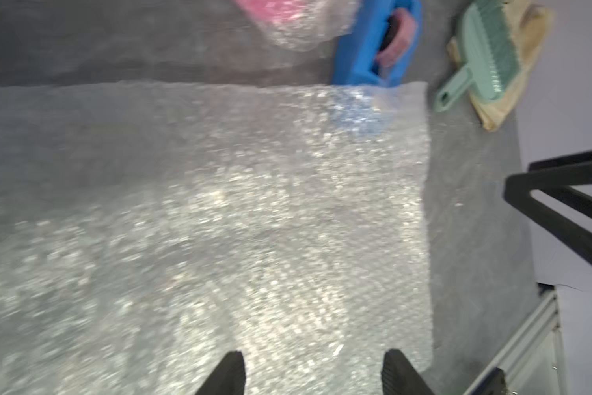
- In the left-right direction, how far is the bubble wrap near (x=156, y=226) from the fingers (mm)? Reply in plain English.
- Compared with the fingertips, the bubble wrap near (x=156, y=226) sits off to the side by 104mm to the left.
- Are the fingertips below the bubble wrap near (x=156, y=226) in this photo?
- Yes.
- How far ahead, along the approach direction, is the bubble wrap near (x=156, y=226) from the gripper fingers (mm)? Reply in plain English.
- The gripper's remaining advance to be level with the bubble wrap near (x=156, y=226) is 99mm.
